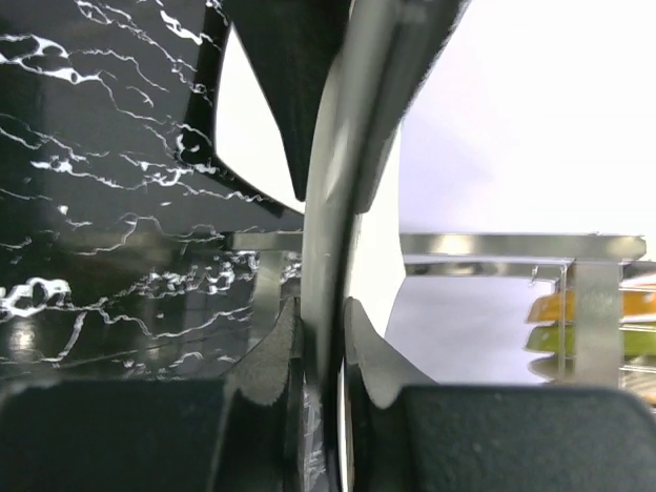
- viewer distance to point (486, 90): 0.653 m.
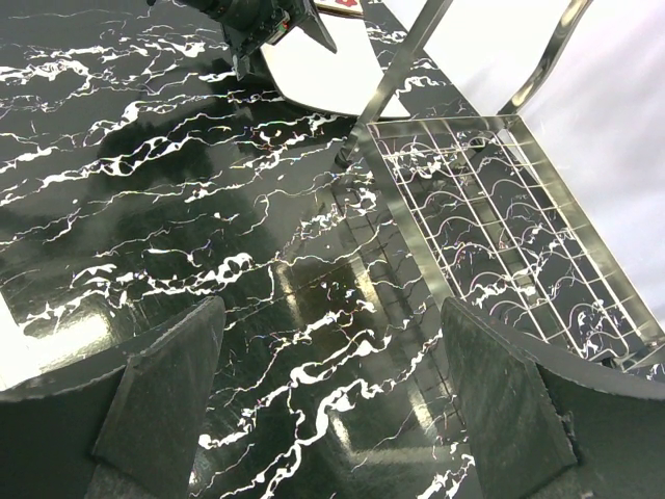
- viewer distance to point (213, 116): 0.494 m.
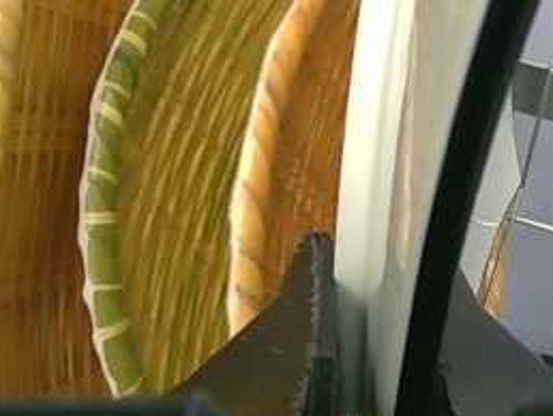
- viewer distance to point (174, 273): 0.216 m.
